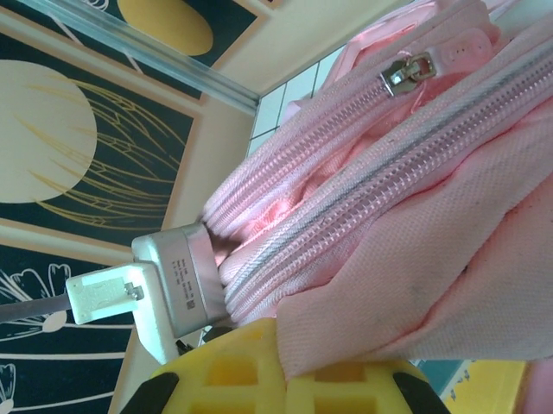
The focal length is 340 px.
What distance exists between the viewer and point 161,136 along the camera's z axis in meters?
0.719

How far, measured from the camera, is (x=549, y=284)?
6.7 centimetres

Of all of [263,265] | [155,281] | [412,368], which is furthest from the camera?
[155,281]

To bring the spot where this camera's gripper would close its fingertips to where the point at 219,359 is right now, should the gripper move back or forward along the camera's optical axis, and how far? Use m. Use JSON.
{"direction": "back", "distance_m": 0.023}

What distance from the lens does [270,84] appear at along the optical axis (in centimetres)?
73.7

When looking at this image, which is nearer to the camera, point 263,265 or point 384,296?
point 384,296

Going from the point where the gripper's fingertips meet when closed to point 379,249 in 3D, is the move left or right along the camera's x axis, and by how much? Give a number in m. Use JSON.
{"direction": "right", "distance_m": 0.020}

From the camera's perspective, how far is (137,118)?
27.40 inches

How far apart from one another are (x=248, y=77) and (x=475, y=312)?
29.46 inches

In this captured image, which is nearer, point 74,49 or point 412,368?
point 412,368

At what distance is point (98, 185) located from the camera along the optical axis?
2.144 ft

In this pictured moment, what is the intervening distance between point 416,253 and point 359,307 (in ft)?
0.053

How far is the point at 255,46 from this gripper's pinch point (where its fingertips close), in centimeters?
64.5

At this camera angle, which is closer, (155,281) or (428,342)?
(428,342)

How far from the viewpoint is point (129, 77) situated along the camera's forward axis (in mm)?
689

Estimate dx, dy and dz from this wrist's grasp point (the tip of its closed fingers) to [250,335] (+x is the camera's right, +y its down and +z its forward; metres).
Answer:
(-0.008, -0.006, -0.015)

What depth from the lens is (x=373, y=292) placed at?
6.9cm

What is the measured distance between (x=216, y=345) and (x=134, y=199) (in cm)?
67.2

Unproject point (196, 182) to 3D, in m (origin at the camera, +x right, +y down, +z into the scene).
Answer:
(-0.175, -0.062, 0.752)

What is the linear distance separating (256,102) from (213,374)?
31.39 inches

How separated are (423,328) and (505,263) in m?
0.022

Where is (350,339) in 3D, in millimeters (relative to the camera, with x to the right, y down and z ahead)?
(15, 25, 67)

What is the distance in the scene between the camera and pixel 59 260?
0.613 meters

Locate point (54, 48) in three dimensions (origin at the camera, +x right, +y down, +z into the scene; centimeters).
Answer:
(-41.0, -29.9, 62.3)

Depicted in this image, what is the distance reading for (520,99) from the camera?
0.257 ft

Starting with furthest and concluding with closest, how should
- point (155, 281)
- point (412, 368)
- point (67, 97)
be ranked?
point (67, 97)
point (155, 281)
point (412, 368)
